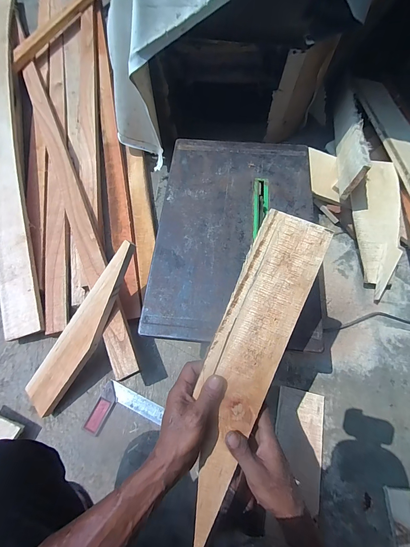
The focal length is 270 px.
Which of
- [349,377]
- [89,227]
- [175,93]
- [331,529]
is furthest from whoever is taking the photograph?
[175,93]

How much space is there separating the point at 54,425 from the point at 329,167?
1.019 metres

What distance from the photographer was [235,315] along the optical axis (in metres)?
0.373

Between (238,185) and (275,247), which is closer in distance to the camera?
(275,247)

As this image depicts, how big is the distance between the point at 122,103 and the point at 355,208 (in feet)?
2.437

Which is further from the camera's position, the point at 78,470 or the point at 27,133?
the point at 27,133

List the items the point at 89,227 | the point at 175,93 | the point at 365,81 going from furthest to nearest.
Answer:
1. the point at 365,81
2. the point at 175,93
3. the point at 89,227

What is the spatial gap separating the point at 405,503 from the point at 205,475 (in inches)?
18.55

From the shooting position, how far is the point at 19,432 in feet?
1.905

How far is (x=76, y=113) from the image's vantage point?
1.049 m

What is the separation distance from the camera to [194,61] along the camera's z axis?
2.552 feet

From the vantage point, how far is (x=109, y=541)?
288mm

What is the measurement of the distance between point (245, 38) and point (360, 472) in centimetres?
114.0

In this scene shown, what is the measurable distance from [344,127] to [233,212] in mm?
538

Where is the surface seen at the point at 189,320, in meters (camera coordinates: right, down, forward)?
(-0.029, 0.087, 0.487)

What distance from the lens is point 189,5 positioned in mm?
543

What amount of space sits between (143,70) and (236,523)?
1.001m

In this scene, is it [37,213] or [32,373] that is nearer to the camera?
[32,373]

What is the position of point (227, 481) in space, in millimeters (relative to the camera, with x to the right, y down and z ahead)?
(32, 297, 378)

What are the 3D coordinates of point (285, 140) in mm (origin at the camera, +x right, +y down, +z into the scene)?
(300, -499, 994)

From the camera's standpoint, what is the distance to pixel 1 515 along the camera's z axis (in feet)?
1.001

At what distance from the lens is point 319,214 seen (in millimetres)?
851

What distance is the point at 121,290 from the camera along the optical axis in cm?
71.9
